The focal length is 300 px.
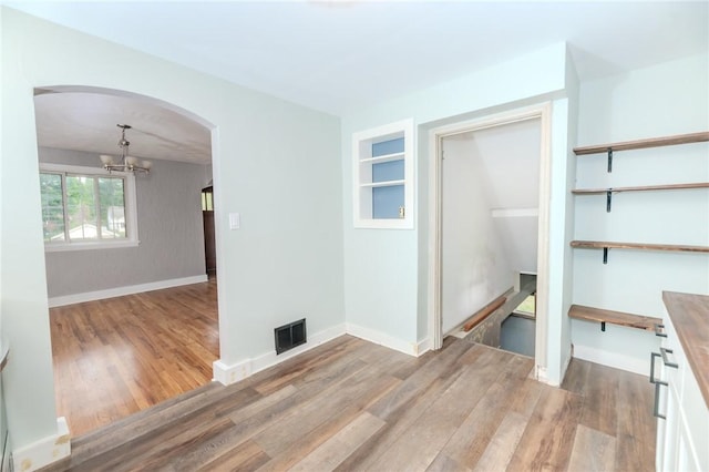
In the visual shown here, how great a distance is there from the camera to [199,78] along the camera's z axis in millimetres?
2164

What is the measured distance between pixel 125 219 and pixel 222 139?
4410mm

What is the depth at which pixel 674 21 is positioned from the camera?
5.53 ft

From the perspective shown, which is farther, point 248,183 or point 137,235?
point 137,235

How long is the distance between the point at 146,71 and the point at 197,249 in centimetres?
487

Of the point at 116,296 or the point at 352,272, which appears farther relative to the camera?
the point at 116,296

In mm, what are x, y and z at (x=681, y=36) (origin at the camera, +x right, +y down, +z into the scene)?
(1973, -1205, 1821)

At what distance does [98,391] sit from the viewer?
2.31m

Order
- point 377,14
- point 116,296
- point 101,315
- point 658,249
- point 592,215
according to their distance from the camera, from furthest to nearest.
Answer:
point 116,296, point 101,315, point 592,215, point 658,249, point 377,14

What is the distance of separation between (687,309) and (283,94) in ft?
9.20

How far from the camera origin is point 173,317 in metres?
4.02

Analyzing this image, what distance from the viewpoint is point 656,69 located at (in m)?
2.19

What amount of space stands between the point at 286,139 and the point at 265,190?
521 mm

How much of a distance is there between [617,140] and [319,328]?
3.02 m

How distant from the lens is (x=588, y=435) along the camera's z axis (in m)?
1.71

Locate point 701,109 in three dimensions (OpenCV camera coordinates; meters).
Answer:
(2.37, -0.87, 2.06)

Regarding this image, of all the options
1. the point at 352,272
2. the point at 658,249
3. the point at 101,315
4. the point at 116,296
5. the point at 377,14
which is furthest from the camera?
the point at 116,296

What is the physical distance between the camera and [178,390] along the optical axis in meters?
2.31

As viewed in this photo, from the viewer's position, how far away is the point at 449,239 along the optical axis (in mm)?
3379

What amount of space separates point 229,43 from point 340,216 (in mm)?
1815

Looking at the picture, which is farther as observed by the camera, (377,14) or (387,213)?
(387,213)

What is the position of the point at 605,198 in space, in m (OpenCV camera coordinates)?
(2.02, -0.30, 2.43)

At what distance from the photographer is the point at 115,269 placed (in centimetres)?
520
